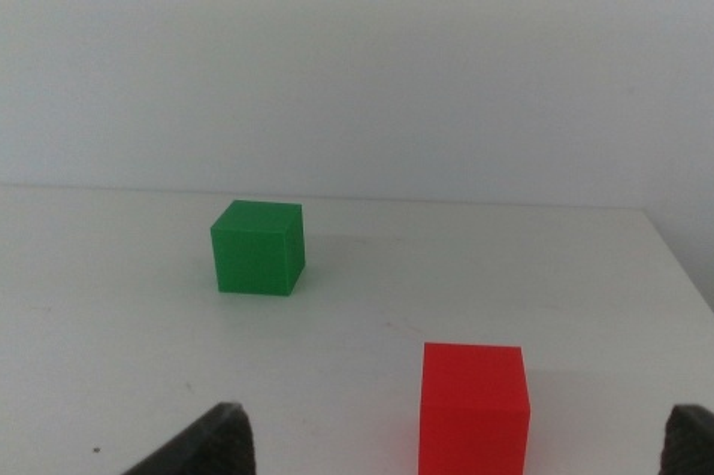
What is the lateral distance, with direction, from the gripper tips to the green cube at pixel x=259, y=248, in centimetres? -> 12cm left
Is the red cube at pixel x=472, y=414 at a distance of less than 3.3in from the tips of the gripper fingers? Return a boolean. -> false
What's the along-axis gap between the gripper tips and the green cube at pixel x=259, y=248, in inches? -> approx. 14in
